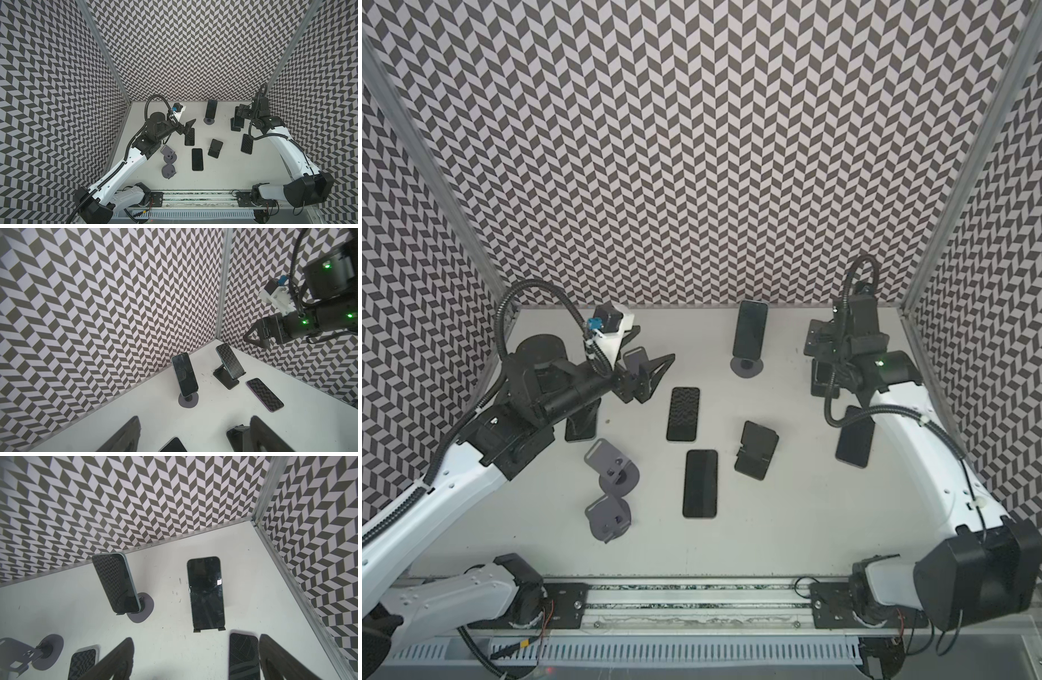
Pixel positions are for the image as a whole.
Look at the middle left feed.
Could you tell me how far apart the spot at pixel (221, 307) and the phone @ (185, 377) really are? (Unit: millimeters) About 540 millimeters.
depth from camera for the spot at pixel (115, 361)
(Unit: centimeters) Looks like 51.0 centimeters.
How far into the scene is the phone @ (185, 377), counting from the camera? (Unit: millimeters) Somewhere near 471 millimeters.
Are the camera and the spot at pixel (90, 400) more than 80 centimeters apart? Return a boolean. False
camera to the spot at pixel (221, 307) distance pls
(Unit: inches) Around 32.1 inches.
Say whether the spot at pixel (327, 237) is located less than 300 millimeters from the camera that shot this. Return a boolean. False
